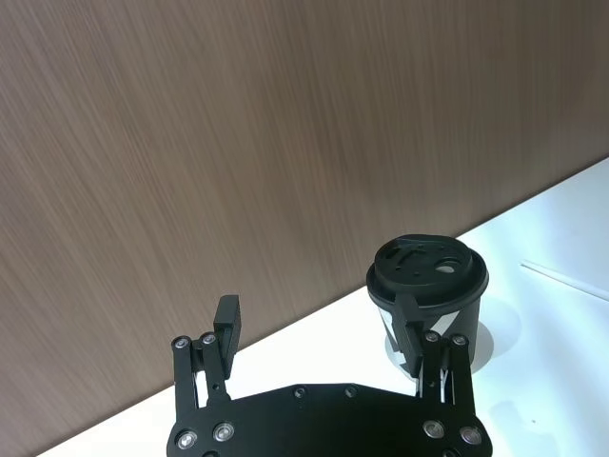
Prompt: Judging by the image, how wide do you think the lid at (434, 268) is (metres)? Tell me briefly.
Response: A gripper closing on the lid at (434, 268) needs an opening of about 0.087 metres.

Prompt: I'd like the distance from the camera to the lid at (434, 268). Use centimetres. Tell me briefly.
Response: From the viewpoint of this photo, the lid at (434, 268) is 27.6 centimetres away.

